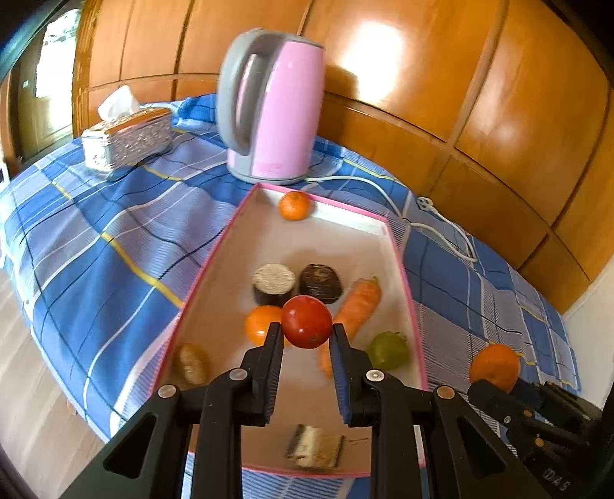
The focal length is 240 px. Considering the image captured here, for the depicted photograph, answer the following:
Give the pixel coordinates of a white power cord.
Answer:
[432,229]

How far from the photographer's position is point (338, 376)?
3.39 inches

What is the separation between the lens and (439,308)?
26.6 centimetres

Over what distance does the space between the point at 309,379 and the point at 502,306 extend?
0.385 metres

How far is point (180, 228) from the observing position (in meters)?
0.232

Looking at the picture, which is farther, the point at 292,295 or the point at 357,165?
the point at 357,165

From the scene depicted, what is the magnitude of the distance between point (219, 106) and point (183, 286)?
209 mm

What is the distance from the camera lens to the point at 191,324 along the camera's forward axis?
0.517 feet

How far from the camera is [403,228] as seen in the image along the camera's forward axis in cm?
33.7

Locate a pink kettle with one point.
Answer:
(276, 107)

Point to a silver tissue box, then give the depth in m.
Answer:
[127,141], 0.267 m

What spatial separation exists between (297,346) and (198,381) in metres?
0.075

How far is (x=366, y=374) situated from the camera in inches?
3.05

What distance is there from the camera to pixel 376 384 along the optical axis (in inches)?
2.81

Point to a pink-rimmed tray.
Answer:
(396, 261)

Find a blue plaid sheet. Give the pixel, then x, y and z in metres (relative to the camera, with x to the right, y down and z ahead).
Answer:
[115, 245], at (-0.199, -0.023, 0.188)

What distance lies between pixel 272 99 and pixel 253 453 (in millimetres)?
367

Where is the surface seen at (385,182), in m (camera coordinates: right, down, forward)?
(0.171, -0.181, 0.458)

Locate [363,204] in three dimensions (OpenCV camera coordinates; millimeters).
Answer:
(91, -99, 354)

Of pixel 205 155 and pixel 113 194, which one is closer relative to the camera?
pixel 113 194

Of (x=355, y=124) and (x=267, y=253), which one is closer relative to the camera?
(x=267, y=253)

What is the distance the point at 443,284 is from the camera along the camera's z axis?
0.304m
